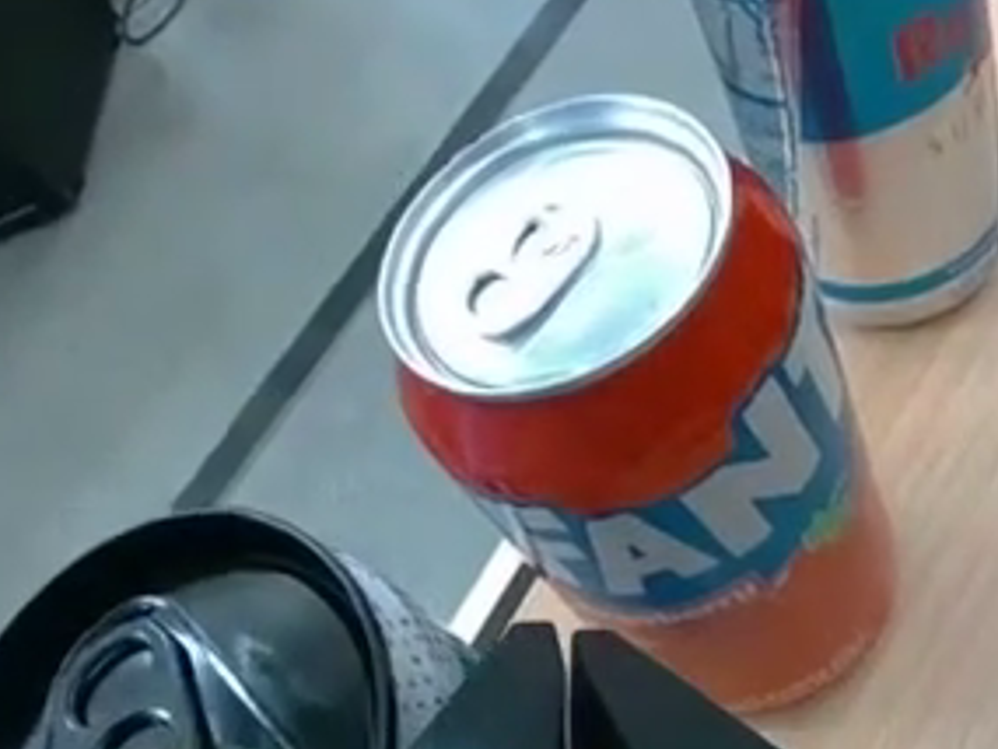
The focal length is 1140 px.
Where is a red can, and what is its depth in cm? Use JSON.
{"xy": [604, 313], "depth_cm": 15.3}
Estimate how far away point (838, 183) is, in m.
0.23
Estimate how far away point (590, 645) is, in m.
0.10
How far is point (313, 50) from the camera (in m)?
2.09
